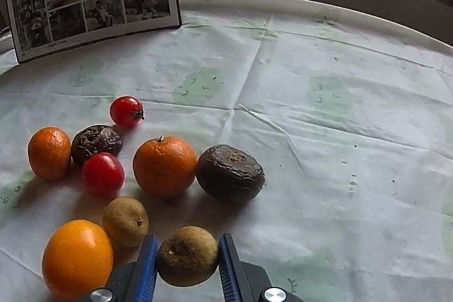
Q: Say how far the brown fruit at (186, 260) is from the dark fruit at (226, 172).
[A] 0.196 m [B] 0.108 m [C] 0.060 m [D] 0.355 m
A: [C] 0.060 m
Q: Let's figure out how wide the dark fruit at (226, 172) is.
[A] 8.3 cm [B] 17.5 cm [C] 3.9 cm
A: [C] 3.9 cm
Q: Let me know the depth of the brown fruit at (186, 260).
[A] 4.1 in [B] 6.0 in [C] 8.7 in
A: [A] 4.1 in
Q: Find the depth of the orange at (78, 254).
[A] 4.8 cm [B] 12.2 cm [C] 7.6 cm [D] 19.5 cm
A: [B] 12.2 cm
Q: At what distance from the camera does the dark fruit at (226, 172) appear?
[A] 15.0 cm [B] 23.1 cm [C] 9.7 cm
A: [A] 15.0 cm
